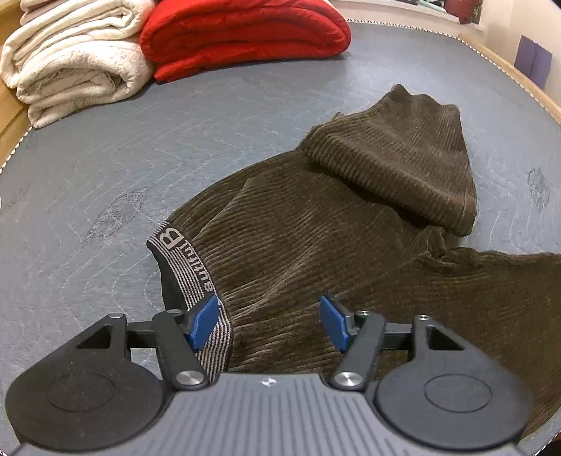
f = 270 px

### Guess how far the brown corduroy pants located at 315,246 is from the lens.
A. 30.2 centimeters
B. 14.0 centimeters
A

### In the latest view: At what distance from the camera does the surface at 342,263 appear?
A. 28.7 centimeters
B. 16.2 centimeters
A

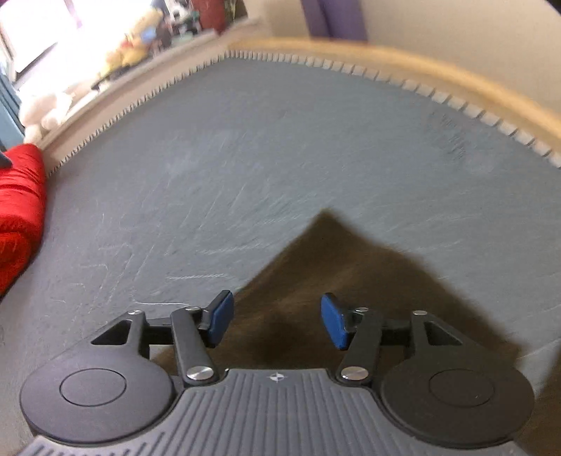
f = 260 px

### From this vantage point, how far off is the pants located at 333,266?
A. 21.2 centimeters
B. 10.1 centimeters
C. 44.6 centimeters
A

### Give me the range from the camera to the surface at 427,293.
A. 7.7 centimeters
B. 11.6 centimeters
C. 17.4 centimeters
C

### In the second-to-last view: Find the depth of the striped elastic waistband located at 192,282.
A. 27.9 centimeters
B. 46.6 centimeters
A

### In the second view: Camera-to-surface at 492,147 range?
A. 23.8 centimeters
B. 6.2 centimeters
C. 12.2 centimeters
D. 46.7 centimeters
A

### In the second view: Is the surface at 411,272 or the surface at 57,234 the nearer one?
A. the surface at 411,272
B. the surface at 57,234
A

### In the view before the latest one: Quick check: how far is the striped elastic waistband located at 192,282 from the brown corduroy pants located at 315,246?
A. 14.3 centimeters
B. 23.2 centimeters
A

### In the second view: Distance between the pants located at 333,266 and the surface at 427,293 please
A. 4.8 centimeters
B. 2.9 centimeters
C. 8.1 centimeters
C

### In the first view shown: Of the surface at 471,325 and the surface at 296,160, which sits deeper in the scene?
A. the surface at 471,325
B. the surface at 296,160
B

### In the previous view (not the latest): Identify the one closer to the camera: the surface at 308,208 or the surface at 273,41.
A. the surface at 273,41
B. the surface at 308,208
B

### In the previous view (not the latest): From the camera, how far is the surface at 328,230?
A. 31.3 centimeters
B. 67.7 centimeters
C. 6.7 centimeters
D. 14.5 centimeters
A

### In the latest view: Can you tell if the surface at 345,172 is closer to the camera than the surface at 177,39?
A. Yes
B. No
A

